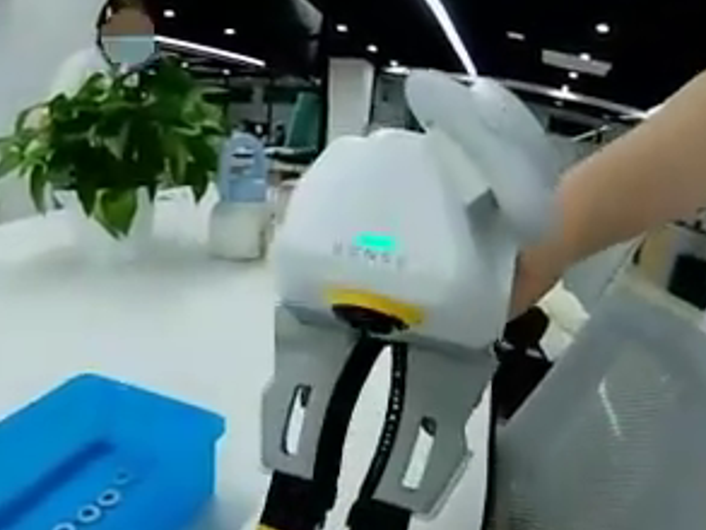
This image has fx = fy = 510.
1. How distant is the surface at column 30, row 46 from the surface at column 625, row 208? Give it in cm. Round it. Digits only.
303
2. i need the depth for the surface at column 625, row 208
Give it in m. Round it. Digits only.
0.24
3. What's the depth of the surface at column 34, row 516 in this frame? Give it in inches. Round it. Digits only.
9
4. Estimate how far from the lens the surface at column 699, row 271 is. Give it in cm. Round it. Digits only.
365
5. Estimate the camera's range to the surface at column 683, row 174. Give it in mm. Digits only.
226
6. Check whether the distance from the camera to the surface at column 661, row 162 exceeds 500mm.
No
